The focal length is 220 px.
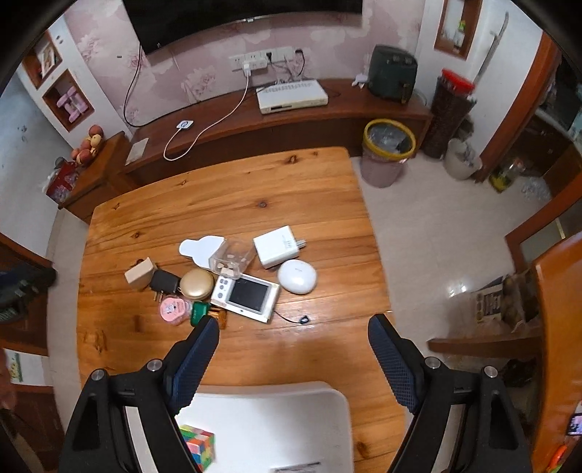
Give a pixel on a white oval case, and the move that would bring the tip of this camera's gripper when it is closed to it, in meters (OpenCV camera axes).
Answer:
(297, 275), offset (0.003, -0.011, 0.172)

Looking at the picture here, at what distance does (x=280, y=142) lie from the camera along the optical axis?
38.54 inches

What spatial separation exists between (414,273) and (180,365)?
1055 millimetres

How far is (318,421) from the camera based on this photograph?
0.247 m

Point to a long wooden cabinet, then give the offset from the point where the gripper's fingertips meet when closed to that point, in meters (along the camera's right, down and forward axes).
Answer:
(276, 120), offset (-0.078, -0.632, 0.720)

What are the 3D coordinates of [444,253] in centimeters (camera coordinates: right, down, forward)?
(76.0, -1.8, 95.8)

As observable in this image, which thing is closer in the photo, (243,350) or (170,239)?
(243,350)

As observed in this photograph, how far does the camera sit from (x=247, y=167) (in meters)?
0.398

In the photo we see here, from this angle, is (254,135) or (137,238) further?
(254,135)

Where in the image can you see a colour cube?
(199,445)

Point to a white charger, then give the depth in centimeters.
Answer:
(276, 246), 31.0 centimeters

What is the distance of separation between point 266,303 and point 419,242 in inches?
38.08

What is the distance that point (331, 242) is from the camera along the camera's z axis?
13.28 inches

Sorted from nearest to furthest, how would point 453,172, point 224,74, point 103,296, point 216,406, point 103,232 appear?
point 216,406
point 103,296
point 103,232
point 224,74
point 453,172

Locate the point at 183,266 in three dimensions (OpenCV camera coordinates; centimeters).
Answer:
(-18.4, 1.5, 33.8)

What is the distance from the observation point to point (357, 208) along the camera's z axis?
356 mm

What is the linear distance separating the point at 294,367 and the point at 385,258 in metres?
0.824

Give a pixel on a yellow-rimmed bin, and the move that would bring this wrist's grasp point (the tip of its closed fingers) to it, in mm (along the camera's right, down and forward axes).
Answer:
[387, 153], offset (405, -489, 716)

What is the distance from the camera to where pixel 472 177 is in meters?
1.095

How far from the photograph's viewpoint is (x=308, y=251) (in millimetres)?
334

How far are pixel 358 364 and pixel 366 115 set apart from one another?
3.380 ft

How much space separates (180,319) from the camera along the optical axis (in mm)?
298

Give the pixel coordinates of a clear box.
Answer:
[232,260]
